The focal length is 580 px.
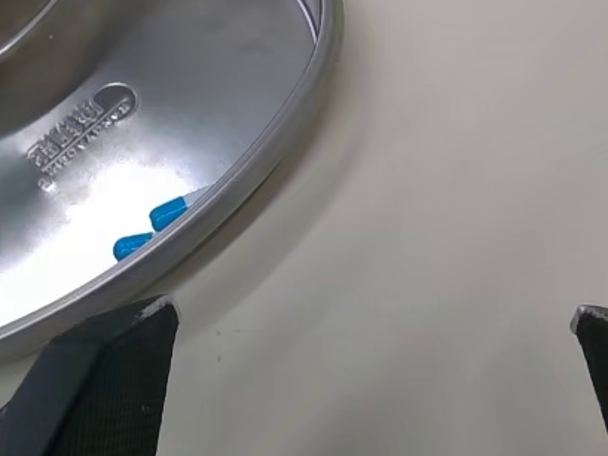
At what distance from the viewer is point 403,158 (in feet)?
0.561

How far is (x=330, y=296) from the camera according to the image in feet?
0.502

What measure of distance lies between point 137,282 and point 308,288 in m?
0.044

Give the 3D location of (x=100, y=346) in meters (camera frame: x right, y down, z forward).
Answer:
(-0.025, 0.015, 0.071)

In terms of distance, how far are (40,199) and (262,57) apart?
81 mm

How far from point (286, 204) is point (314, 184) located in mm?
10

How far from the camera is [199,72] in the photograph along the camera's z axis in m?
0.191

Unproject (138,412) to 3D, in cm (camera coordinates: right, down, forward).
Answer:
(-2.3, 2.6, 8.0)

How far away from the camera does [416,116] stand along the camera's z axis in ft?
0.581

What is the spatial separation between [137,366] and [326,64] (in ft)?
0.341

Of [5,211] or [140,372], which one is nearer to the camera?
[140,372]

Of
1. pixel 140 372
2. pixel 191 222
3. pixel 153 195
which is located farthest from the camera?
pixel 153 195

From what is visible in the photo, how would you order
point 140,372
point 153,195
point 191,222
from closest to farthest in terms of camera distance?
point 140,372, point 191,222, point 153,195

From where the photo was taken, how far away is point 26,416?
6.1 cm

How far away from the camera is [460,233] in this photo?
0.159 meters

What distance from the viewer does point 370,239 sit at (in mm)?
160

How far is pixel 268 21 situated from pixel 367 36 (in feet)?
0.111

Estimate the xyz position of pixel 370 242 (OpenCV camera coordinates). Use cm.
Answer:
(1.8, 0.4, 15.9)

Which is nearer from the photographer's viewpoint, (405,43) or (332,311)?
(332,311)

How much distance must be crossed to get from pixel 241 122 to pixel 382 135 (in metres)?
0.043

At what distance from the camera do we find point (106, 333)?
0.076 metres

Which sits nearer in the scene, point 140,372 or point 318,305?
point 140,372

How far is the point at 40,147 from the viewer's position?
181 mm
